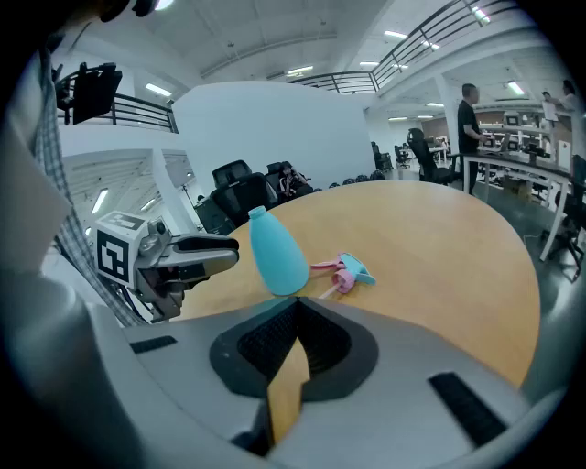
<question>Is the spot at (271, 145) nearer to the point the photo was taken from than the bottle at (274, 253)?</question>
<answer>No.</answer>
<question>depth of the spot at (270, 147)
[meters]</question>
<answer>The camera is 2.268 meters from the spot at (270, 147).</answer>
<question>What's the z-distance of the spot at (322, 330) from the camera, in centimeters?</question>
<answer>Maybe 7.5 centimeters.</answer>
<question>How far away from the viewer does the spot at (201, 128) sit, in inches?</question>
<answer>Close to 78.2 inches.</answer>
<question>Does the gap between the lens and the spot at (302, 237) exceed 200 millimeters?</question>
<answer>Yes.</answer>
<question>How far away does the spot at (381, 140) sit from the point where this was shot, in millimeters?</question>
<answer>Its depth is about 3551 millimeters.</answer>
